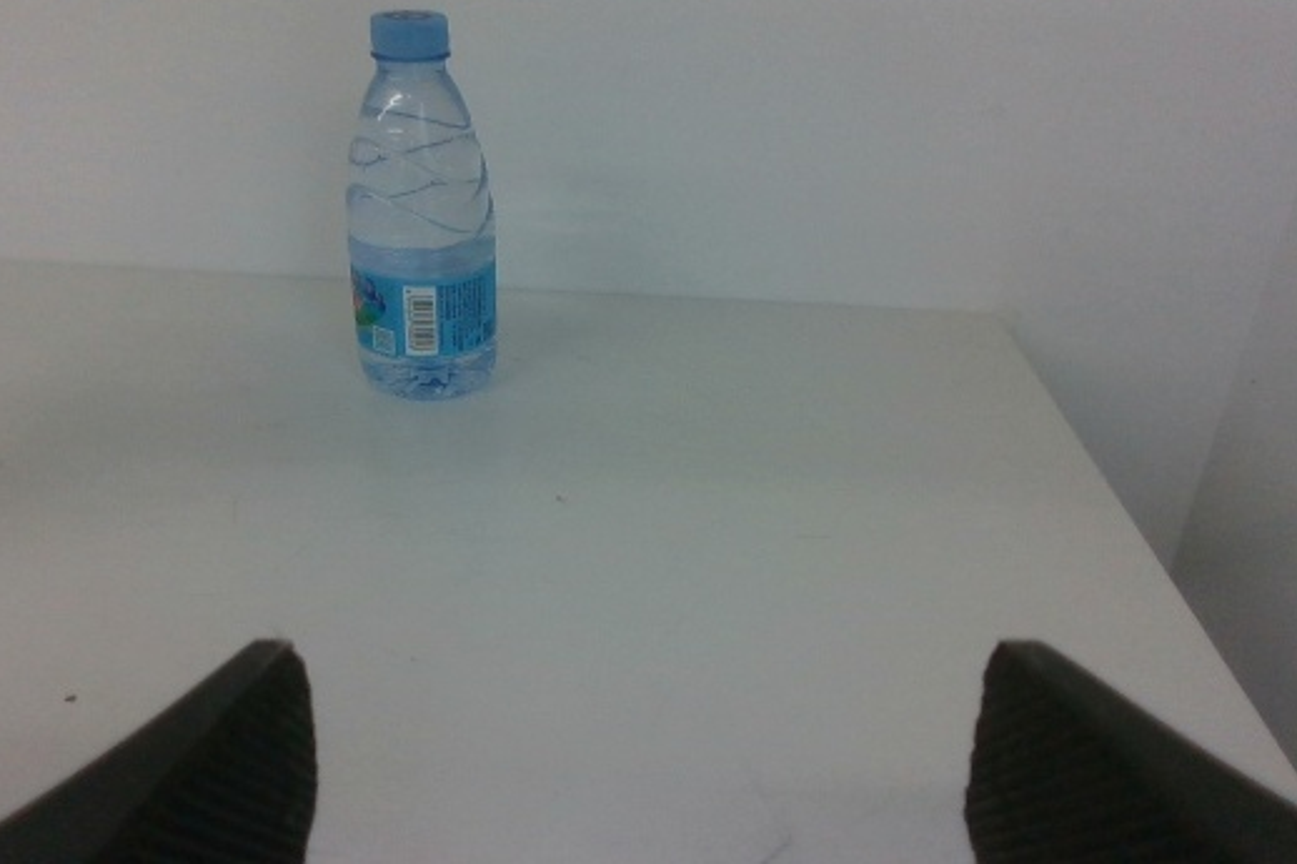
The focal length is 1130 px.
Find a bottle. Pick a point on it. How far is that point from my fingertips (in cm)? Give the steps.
Where the fingertips would meet: pixel (653, 715), depth: about 11.9 cm
Bottle: pixel (421, 216), depth: about 48.5 cm
Ahead = object depth - fingertip depth = 48.5 - 11.9 = 36.6 cm
Right of the fingertips: about -7.9 cm
Down from the fingertips: about -11.6 cm
Distance = sqrt(ahead^2 + right^2 + down^2) = sqrt(36.6^2 + (-7.9)^2 + (-11.6)^2) = 39.2 cm
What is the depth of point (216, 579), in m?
0.402
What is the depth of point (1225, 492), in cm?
67.4
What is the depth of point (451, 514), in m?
0.446
